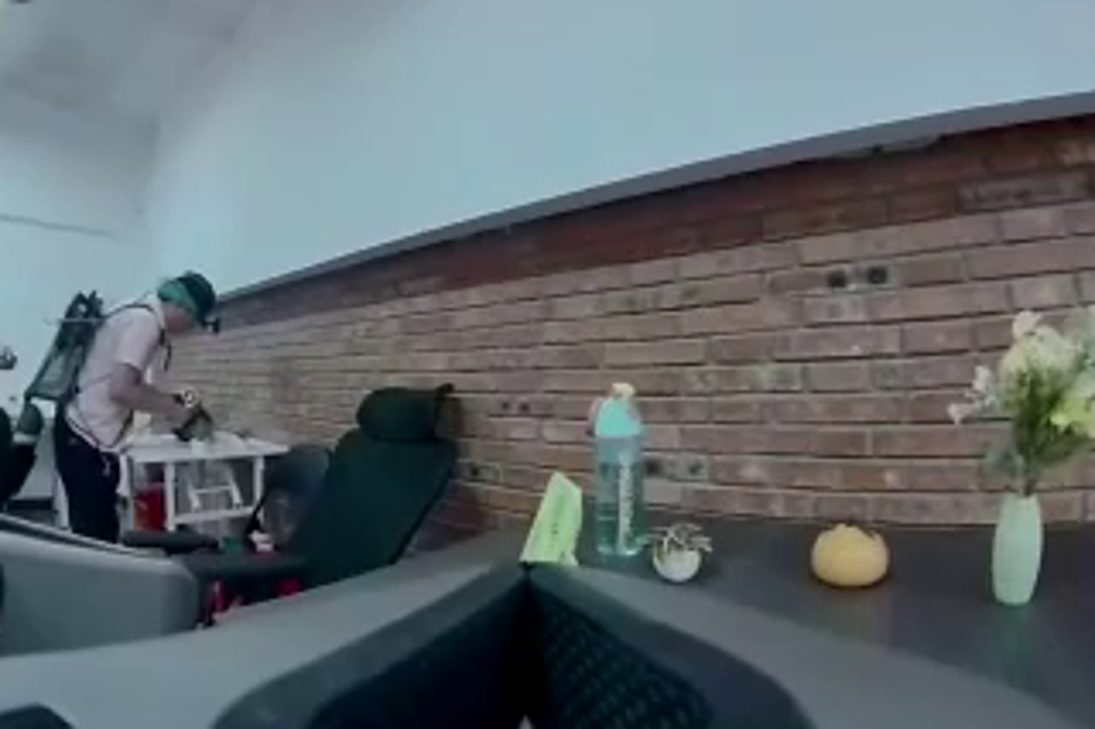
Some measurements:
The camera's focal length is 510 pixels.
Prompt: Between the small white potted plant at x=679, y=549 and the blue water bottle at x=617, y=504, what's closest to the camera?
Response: The small white potted plant

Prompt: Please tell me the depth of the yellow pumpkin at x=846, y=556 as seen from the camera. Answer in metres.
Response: Approx. 0.570 m

